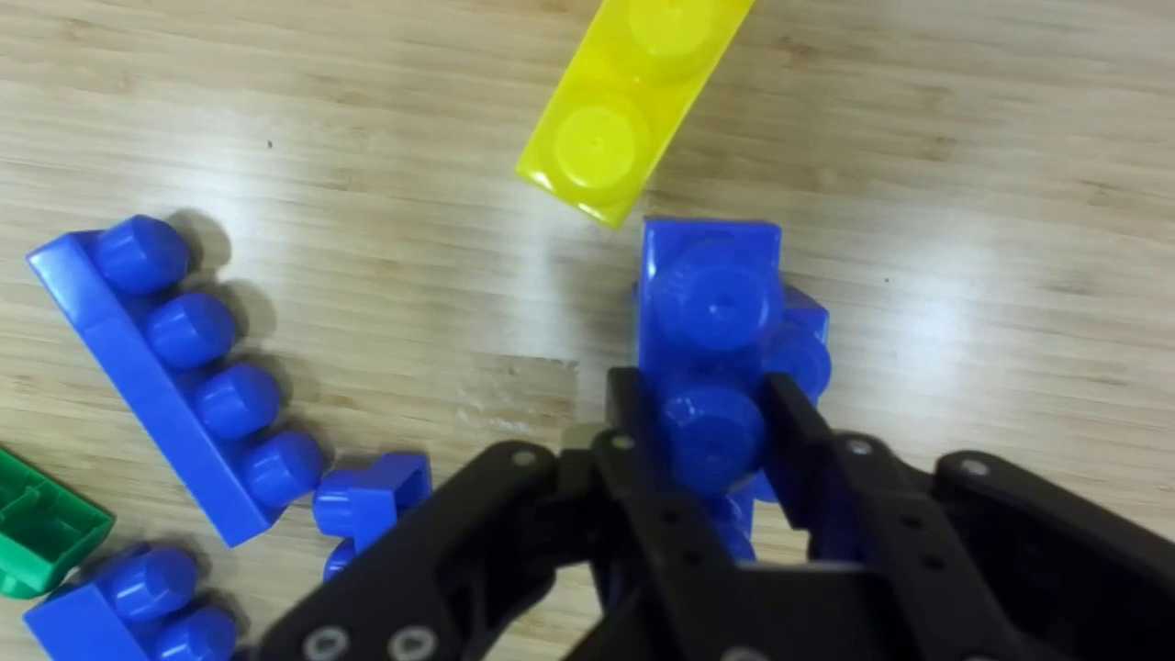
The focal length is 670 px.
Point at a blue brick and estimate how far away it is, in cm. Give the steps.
Pixel: (728, 327)
Endpoints: (733, 222), (733, 487)
Span in the image = 487 - 222 = 265 px
Actual span: about 6.2 cm
Distance from the camera = focal length * actual span / span in the image = 670 * 6.2 / 265 = 15.7 cm
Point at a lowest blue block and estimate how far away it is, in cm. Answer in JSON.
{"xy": [124, 616], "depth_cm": 27.4}
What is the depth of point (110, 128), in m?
0.255
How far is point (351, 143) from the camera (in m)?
0.251
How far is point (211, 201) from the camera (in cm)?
25.9
